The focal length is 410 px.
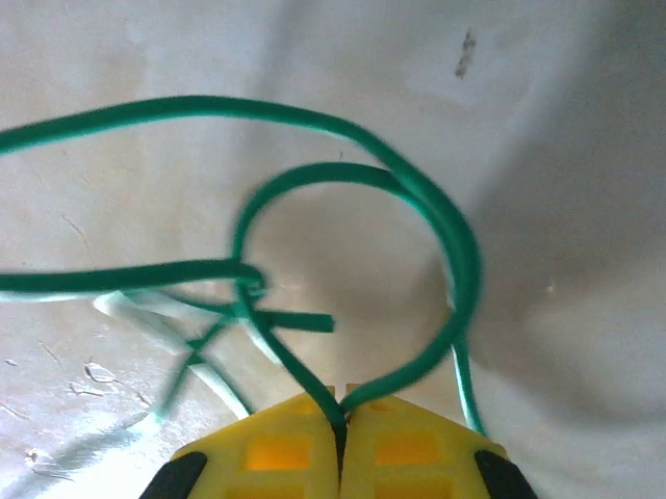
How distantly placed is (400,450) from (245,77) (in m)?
0.070

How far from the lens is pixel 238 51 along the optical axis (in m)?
0.073

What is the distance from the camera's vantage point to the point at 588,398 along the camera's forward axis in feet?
0.281

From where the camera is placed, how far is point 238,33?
7.1cm

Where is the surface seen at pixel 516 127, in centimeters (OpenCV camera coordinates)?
(3.1, -2.1, 6.8)

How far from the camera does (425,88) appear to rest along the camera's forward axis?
0.069m

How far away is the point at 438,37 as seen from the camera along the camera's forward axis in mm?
65

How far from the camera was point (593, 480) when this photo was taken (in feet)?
0.308

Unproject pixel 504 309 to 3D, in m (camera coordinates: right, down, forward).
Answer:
(0.034, 0.011, 0.082)

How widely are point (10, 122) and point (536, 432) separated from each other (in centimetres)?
13.6

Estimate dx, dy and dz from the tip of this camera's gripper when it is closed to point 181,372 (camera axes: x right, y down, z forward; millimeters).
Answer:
(-41, -4, 15)

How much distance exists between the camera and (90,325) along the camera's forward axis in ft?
0.356

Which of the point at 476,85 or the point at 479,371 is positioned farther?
the point at 479,371

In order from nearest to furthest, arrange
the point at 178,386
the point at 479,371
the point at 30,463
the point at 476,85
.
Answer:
the point at 476,85
the point at 479,371
the point at 178,386
the point at 30,463

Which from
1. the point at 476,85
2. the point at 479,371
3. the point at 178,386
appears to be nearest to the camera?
the point at 476,85

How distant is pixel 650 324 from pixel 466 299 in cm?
3.4

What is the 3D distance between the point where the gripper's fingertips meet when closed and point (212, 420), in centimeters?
4.1

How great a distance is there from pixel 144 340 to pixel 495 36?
103mm

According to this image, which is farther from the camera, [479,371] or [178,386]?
[178,386]

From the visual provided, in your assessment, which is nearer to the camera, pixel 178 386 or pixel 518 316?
pixel 518 316

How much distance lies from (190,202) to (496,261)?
6.3cm

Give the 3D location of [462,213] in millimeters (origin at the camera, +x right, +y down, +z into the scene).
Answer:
(24, -7, 76)

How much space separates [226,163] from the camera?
0.268ft

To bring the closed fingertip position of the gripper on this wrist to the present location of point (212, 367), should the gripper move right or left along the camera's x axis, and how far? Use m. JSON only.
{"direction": "left", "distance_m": 0.032}

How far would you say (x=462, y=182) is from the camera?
0.074 m

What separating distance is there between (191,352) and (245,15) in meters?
0.078

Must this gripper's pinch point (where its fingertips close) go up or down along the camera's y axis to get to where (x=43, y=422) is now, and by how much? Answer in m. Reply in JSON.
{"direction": "down", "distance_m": 0.019}
